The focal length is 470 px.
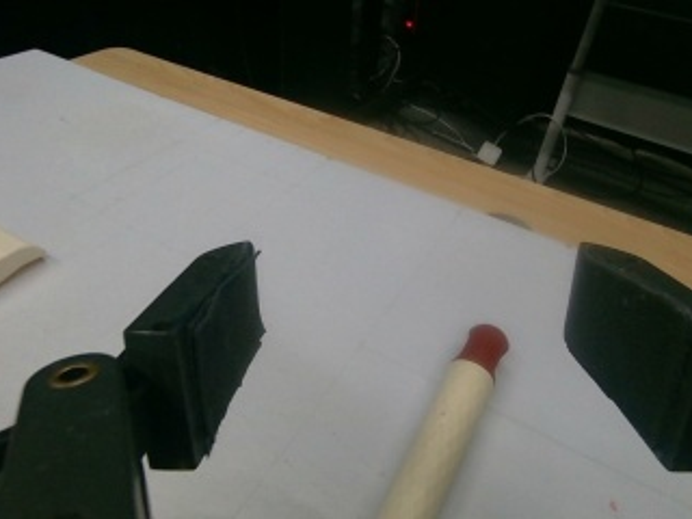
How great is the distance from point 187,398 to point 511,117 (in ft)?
5.782

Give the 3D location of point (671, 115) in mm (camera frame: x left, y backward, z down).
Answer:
(-938, -1288, -415)

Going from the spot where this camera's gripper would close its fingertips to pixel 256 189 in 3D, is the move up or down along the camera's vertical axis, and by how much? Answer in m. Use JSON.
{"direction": "up", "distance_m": 0.059}

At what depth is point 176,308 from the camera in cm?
7.2

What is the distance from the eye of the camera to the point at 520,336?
262 mm

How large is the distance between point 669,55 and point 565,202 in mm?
1182

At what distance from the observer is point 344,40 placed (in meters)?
1.449

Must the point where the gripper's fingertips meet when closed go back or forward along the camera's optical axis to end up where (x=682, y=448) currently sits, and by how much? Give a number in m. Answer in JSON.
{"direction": "back", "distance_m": 0.044}

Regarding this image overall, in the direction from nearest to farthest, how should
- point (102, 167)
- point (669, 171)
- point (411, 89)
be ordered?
point (102, 167) → point (669, 171) → point (411, 89)

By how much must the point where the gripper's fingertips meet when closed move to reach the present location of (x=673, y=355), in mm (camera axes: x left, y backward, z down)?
(-34, 43, 8)

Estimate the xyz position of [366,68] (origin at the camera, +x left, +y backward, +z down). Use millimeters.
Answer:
(-79, -1734, -708)

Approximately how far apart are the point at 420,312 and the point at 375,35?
1.646 metres

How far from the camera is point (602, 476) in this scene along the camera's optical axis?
0.204 m

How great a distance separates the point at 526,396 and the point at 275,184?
9.18 inches

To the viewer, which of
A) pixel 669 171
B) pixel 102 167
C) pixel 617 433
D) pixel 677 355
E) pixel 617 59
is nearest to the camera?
pixel 677 355

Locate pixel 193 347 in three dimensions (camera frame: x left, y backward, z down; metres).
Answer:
(0.022, -0.070, 0.013)

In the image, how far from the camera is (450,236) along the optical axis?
325mm

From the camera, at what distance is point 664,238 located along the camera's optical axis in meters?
0.356

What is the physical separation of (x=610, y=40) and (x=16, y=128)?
1.419 m

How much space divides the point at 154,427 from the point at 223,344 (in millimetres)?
16

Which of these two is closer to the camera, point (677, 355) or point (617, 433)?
point (677, 355)

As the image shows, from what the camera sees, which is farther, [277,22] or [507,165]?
[507,165]

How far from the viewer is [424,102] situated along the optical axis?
1.912 metres

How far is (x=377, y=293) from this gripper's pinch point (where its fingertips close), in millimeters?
174

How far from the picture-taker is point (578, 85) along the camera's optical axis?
1.363m

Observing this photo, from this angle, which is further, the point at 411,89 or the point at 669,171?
the point at 411,89

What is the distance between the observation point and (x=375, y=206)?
347 mm
